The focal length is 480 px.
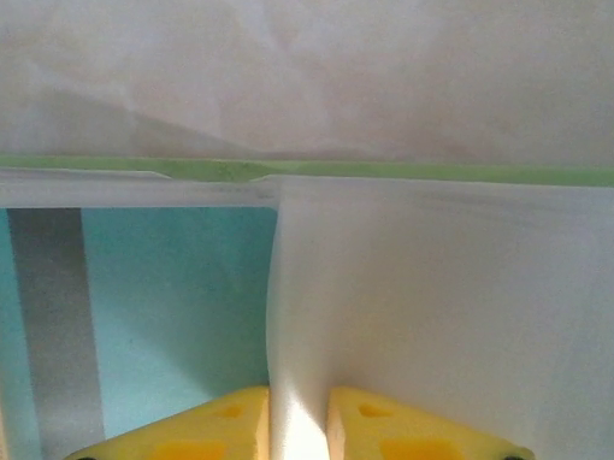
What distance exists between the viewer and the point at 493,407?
0.079 meters

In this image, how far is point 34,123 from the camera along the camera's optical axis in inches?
4.02

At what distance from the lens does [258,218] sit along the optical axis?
8.3 centimetres

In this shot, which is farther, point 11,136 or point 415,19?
point 11,136

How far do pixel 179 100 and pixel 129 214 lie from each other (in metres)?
0.024

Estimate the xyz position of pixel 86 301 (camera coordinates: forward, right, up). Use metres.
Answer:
(0.087, -0.041, -0.013)

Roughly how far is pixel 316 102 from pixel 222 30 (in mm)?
22

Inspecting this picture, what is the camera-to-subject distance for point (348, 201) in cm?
8.0

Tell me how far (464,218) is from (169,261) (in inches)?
2.02

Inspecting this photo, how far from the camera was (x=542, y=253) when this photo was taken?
0.072m

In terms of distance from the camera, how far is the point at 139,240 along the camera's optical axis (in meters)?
0.084

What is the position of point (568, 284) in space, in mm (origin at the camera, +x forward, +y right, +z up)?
(72, 40, -8)

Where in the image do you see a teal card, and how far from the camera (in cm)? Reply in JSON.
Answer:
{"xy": [157, 300], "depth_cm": 8.7}

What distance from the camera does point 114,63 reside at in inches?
3.67

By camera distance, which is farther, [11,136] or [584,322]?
[11,136]

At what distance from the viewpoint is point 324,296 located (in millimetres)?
83

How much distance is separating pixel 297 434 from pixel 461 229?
0.160 feet
